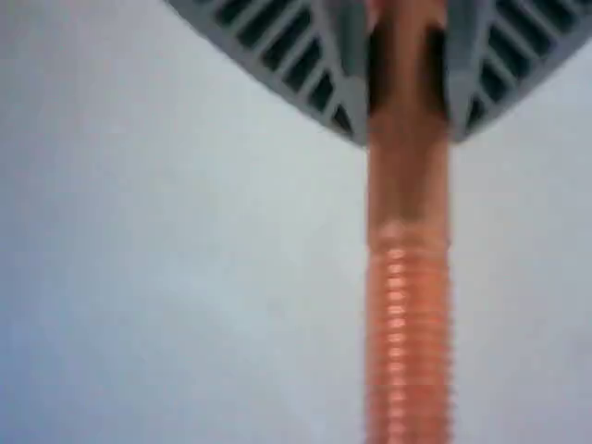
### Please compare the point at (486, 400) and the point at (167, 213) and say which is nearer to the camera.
The point at (167, 213), it seems.

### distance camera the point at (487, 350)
It's roughly 7.5 in from the lens.

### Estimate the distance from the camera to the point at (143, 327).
Looks like 7.5 in.

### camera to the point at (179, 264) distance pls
It's roughly 7.0 in from the lens.

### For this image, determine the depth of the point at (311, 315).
Around 7.4 in.

